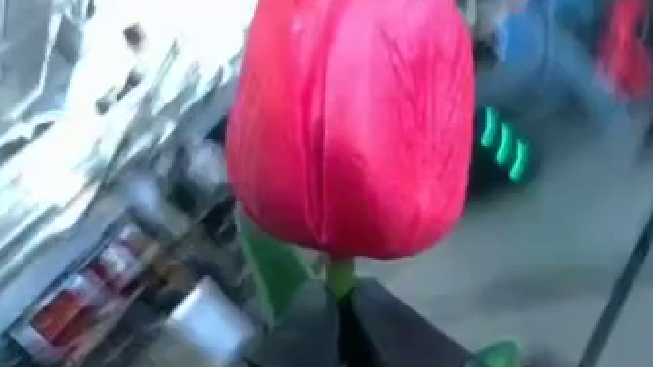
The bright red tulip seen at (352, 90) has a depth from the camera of 0.092 m.
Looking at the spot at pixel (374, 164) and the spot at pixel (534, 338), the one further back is the spot at pixel (534, 338).
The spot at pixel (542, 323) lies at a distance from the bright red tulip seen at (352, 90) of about 2.571 m.
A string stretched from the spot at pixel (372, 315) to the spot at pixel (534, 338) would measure 2.529 m.
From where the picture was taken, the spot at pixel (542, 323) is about 2.470 m away.
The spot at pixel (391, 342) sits 0.079 m from the camera.
